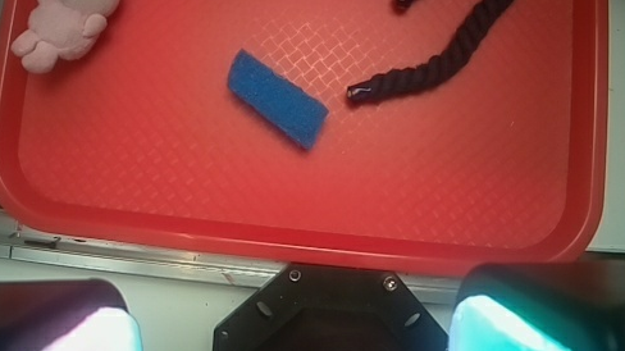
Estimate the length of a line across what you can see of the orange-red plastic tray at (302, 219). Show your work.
Real size ~ 42.3 cm
Edge pixels: (0, 35), (605, 62)
Size in the image = sqrt((605 - 0)**2 + (62 - 35)**2) = 606 px
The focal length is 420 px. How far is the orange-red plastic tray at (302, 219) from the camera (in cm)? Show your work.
Depth = focal length * real size / size in the image = 420 * 42.3 / 606 = 29.3 cm
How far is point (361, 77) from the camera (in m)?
0.293
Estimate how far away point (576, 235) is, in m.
0.276
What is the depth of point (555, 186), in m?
0.287
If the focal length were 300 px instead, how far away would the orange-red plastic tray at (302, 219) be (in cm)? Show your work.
Depth = focal length * real size / size in the image = 300 * 42.3 / 606 = 20.9 cm
